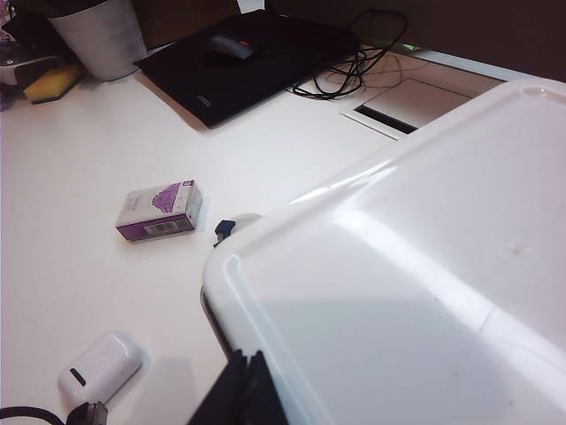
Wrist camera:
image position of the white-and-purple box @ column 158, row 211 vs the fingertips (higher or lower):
Higher.
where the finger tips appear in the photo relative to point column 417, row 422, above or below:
Above.
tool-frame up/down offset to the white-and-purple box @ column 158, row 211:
Down by 0.128 metres.
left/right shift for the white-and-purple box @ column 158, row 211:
Left by 0.126 metres.
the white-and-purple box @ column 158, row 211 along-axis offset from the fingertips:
0.278 metres.
